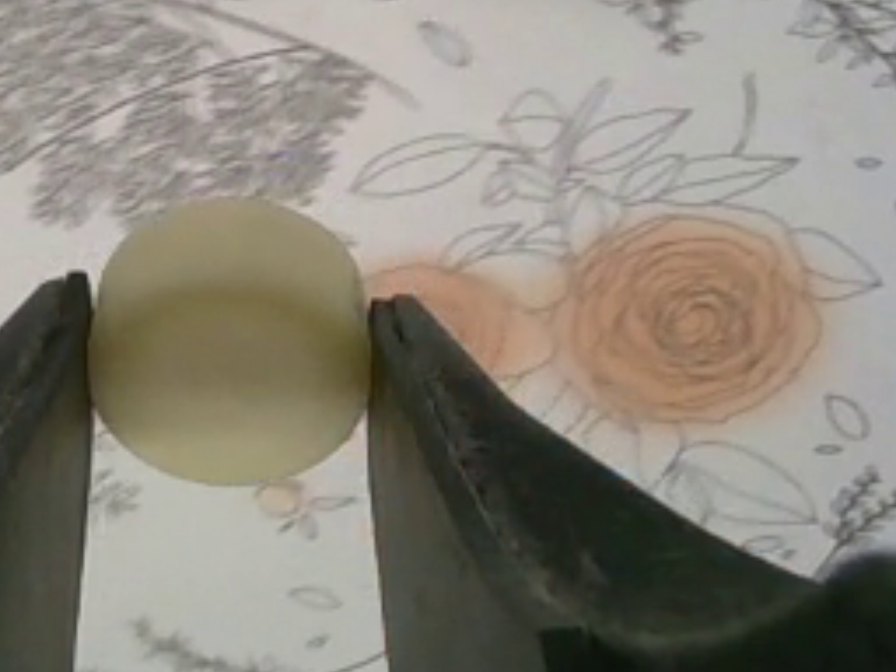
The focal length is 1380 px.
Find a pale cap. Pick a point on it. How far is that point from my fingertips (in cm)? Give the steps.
Where the fingertips would meet: pixel (232, 315), depth ≈ 14.9 cm
Pale cap: pixel (229, 330), depth ≈ 13.5 cm
Forward = object depth − fingertip depth = 13.5 − 14.9 = -1.4 cm
Right of the fingertips ≈ 0.0 cm
Down from the fingertips ≈ 0.0 cm
Total distance = √(forward² + right² + down²) = √((-1.4)² + 0.0² + 0.0²) = 1.4 cm
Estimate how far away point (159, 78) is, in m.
0.210
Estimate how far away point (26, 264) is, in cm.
22.9
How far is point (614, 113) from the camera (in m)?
0.200
